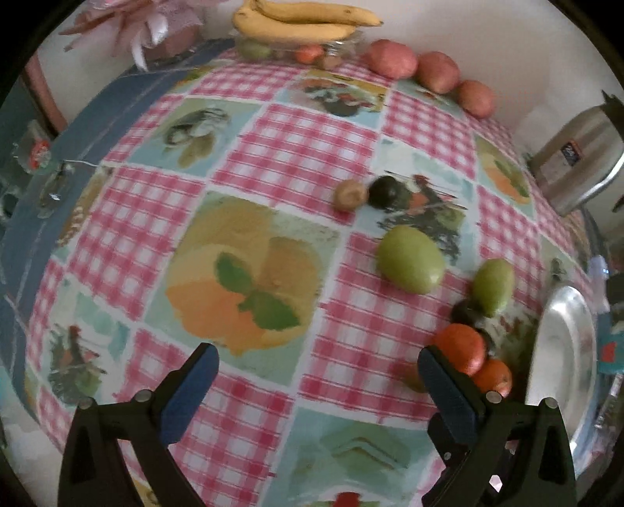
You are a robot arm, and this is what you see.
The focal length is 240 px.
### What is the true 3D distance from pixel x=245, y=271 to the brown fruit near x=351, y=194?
About 9.3 centimeters apart.

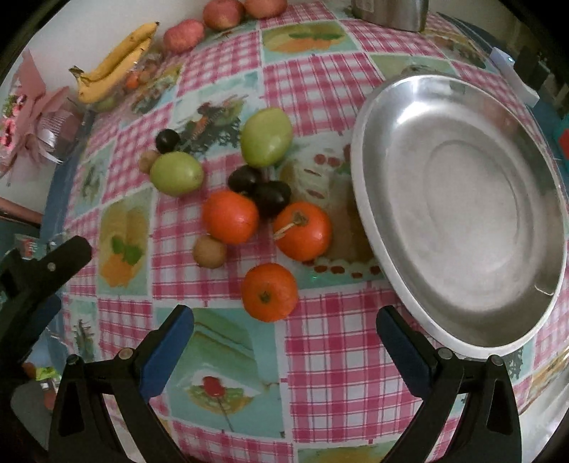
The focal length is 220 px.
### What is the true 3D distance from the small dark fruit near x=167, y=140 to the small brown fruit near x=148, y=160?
About 3.1 centimeters apart.

